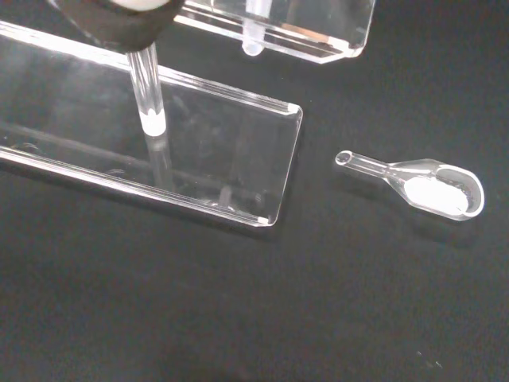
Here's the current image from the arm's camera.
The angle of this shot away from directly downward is 21°.
